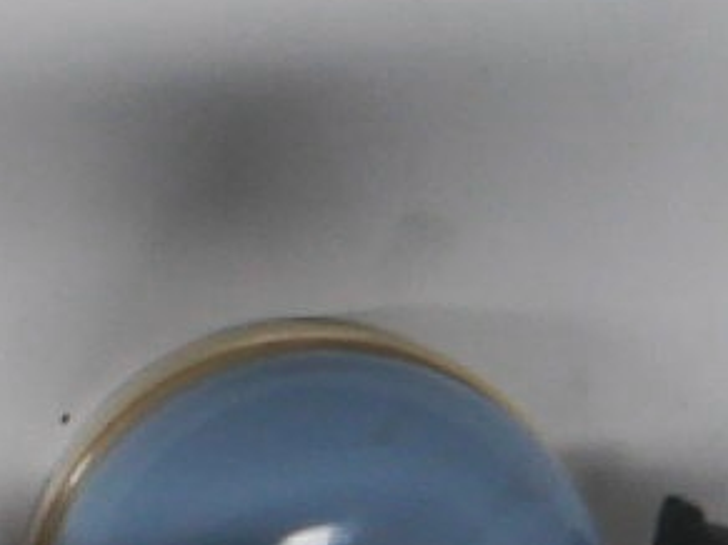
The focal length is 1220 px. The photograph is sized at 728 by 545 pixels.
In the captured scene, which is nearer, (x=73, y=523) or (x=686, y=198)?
(x=73, y=523)

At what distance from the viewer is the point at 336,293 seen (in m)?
0.147

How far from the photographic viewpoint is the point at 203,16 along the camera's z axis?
0.145 metres

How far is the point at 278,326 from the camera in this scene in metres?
0.143

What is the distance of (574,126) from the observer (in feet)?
0.502

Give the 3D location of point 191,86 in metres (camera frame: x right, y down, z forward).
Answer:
(-0.020, -0.022, 0.145)

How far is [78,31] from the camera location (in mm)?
142

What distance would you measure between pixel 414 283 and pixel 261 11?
3.7cm

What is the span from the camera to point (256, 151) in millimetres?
146

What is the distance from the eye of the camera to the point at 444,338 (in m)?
0.149

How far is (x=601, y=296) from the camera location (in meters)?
0.153

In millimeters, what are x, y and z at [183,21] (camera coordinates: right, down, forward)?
(-21, -30, 145)

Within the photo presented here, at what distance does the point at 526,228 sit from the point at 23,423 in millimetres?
65

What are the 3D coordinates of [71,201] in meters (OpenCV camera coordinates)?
(-0.034, -0.008, 0.142)

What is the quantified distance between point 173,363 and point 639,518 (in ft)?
0.200

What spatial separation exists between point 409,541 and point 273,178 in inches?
2.10

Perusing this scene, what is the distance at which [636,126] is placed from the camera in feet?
0.506

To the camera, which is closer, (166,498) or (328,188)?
(166,498)

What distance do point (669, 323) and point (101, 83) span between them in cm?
7.5

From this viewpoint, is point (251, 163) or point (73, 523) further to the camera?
point (251, 163)

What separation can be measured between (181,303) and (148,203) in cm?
1.2
